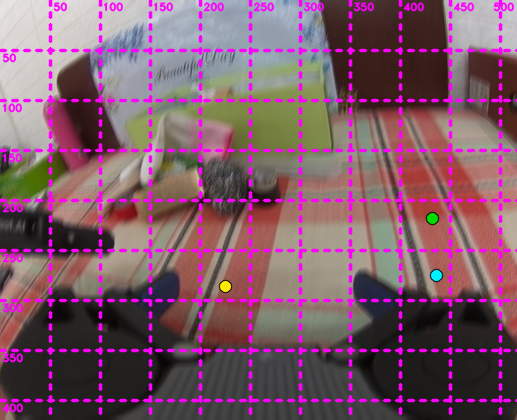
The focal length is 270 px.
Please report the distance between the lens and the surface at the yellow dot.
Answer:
In camera coordinates, the surface at the yellow dot has a depth of 7.8 in.
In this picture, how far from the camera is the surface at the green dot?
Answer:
The camera sees the surface at the green dot at a depth of 7.8 in.
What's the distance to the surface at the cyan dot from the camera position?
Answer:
The estimated depth of the surface at the cyan dot from the camera is 6.2 in.
